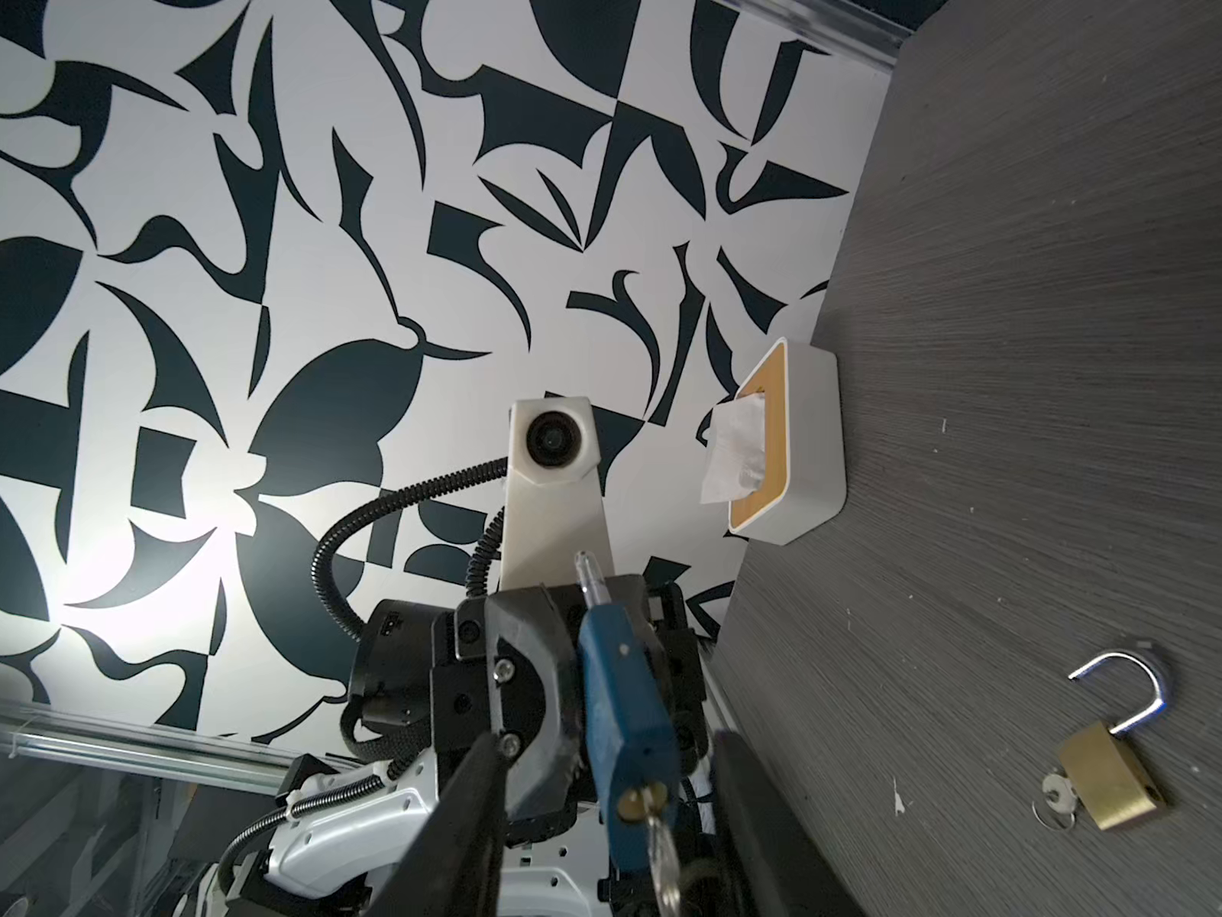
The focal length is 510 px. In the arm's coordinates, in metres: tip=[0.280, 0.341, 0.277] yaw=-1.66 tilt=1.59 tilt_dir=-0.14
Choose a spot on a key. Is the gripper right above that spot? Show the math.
Key: at (661, 840)
Going straight down, the gripper lands at: (612, 759)
Offset right in the image ≈ -0.008 m, after correcting for the viewing angle (in raw pixels, the point is right of the landing spot)
Offset up in the image ≈ -0.007 m
Image right, in the arm's axes = (cos(yaw), sin(yaw)) = (cos(-1.66), sin(-1.66)) = (-0.089, -0.996)
Image up, in the arm's axes = (-sin(yaw), cos(yaw)) = (0.996, -0.089)
Move = offset right × image right + offset up × image up = -0.008 × (-0.089, -0.996) + (-0.007) × (0.996, -0.089) = (-0.006, 0.009) m
New position = tip + move = (0.280, 0.341) + (-0.006, 0.009) = (0.274, 0.350) m
Distance to move = √((-0.006)² + 0.009²) = 0.011 m
Lined up (within 0.02 m)? 0.011 < 0.02, so yes
